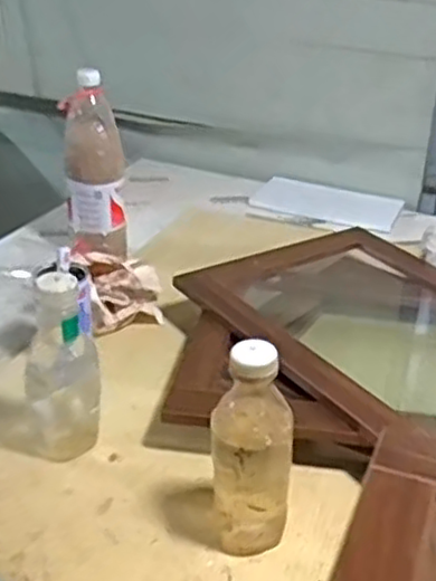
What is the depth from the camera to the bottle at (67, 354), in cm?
75.4
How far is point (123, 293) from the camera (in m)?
1.01
